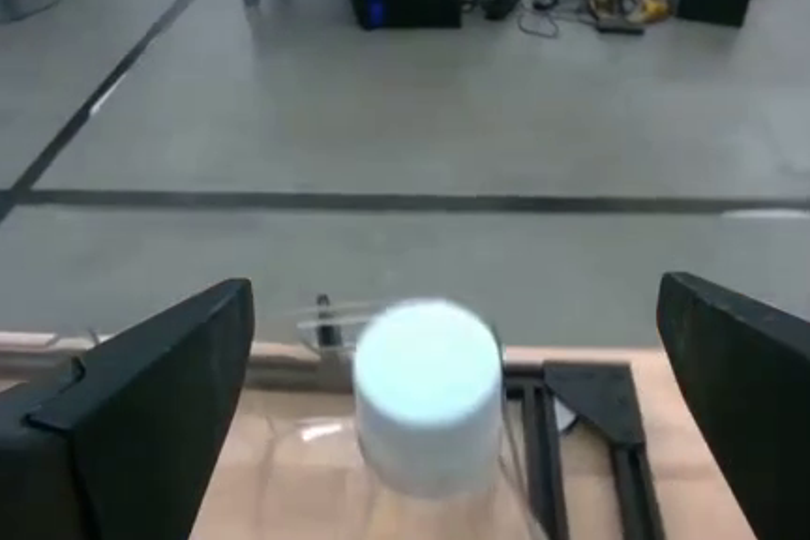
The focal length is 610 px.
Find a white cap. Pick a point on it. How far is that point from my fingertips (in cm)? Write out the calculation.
Where the fingertips would meet: at (472, 309), depth ≈ 10.9 cm
White cap: at (426, 353), depth ≈ 12.2 cm
Ahead = object depth - fingertip depth = 12.2 - 10.9 = 1.3 cm
Right of the fingertips ≈ -0.8 cm
Down from the fingertips ≈ 1.1 cm
Straight-line distance = √(ahead² + right² + down²) = √(1.3² + (-0.8)² + 1.1²) = 1.9 cm
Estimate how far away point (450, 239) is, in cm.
175.4
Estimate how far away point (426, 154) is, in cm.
205.4
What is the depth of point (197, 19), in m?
2.859
